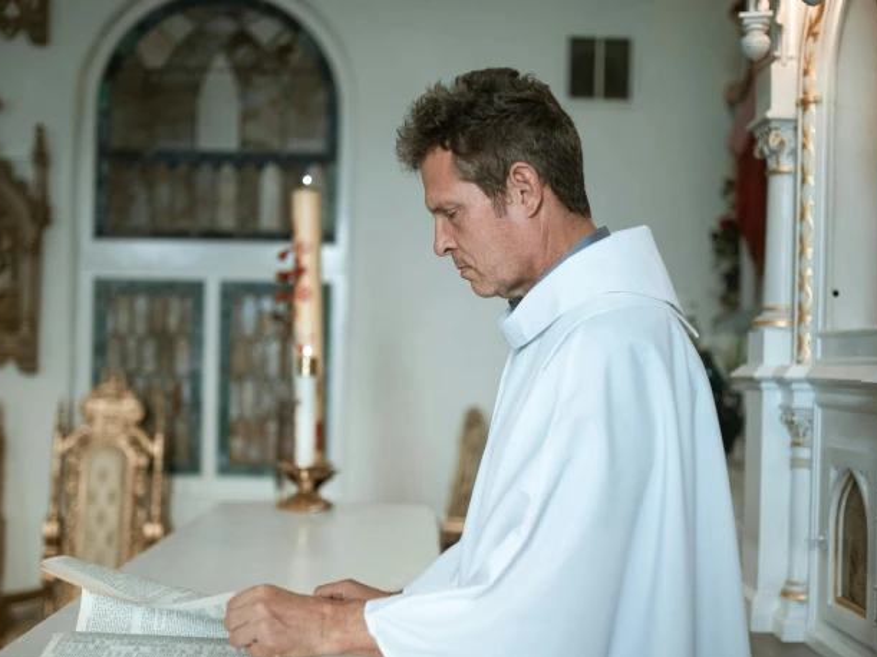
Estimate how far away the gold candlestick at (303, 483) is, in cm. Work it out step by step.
Edge pixels: (280, 471), (336, 471)
Actual size ~ 16.8 cm
Apparent size = 336 - 280 = 56 px
Focal length ~ 1070 px
Depth = focal length * actual size / apparent size = 1070 * 16.8 / 56 = 321.0 cm
